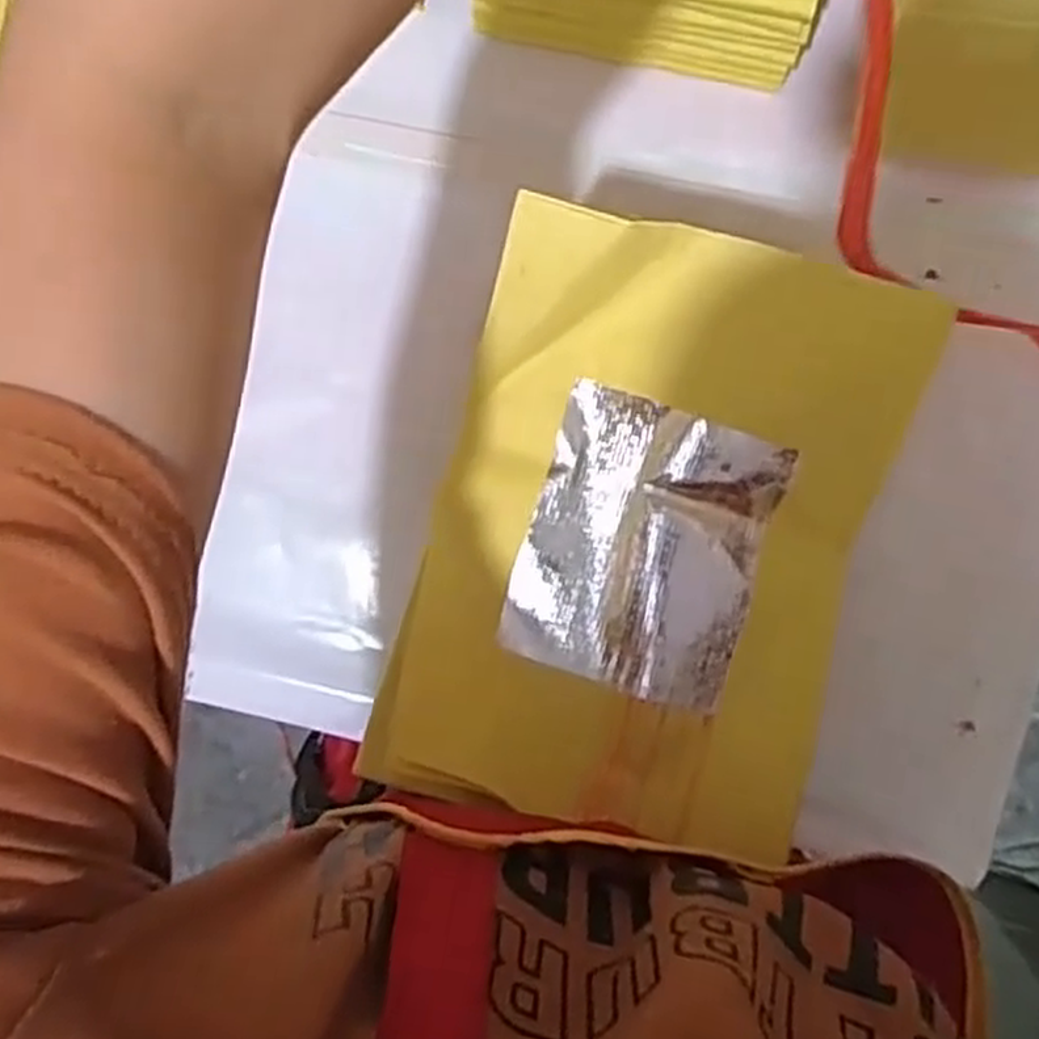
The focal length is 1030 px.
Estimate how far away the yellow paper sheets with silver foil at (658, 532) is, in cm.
35.6
